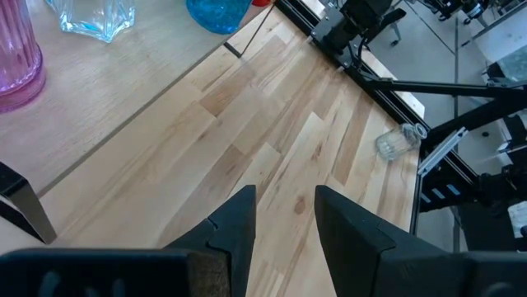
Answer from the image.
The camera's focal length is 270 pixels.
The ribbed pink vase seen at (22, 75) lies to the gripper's left.
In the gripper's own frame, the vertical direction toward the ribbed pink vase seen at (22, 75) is up.
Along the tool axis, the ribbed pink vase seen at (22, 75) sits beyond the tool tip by 2.8in.
